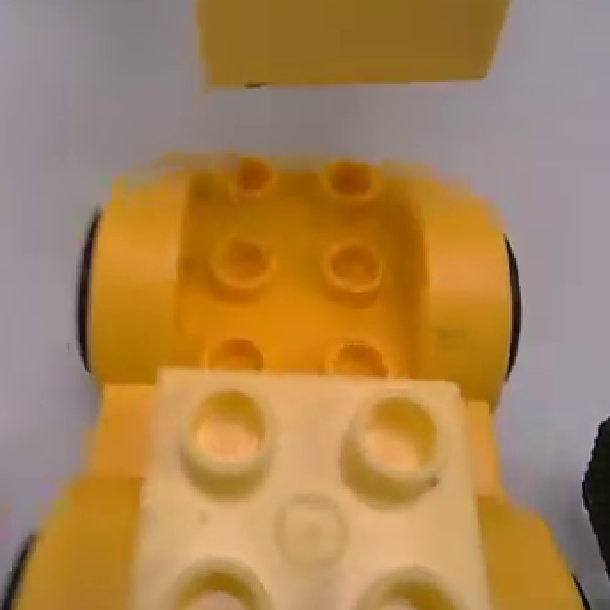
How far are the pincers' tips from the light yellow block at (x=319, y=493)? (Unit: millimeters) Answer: 31 mm
